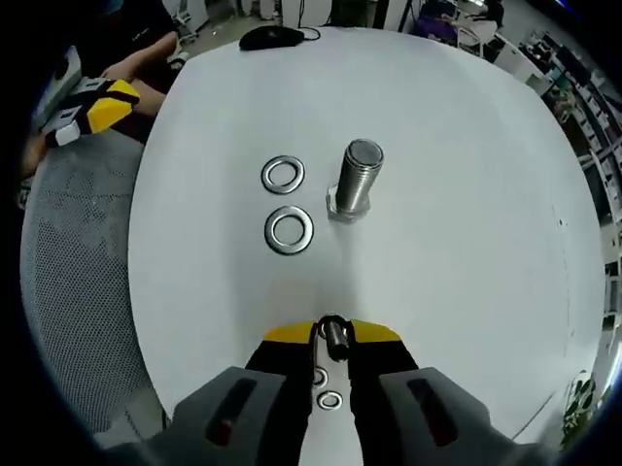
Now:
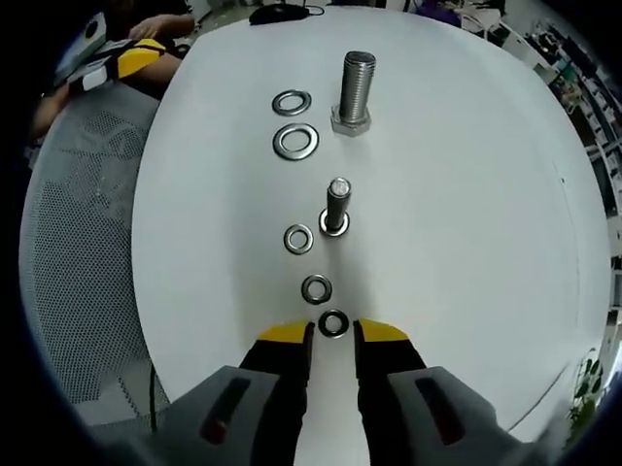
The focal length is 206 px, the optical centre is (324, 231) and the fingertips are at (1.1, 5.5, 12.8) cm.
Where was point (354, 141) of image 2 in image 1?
[351, 228]
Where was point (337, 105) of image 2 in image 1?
[334, 187]
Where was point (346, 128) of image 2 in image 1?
[343, 218]
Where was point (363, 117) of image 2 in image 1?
[362, 207]
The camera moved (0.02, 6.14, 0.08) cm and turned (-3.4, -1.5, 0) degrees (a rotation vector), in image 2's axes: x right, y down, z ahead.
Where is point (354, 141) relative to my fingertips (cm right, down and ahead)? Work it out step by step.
In image 1: (351, 228)
Lens distortion: too large to triangulate
Depth ≈ 14.9 cm
Right of the camera ≈ 2.3 cm
Down from the camera ≈ -7.0 cm
Offset = (right, down, depth) − fingertips = (2.3, -7.0, 14.9) − (1.1, 5.5, 12.8) = (1.2, -12.5, 2.1) cm
Between the fingers? no
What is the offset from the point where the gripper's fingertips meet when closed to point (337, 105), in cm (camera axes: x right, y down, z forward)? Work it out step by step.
In image 1: (334, 187)
Lens distortion: too large to triangulate
Depth ≈ 14.5 cm
Right of the camera ≈ 1.1 cm
Down from the camera ≈ -10.3 cm
Offset = (right, down, depth) − fingertips = (1.1, -10.3, 14.5) − (1.1, 5.5, 12.8) = (0.0, -15.8, 1.7) cm
Between the fingers? no
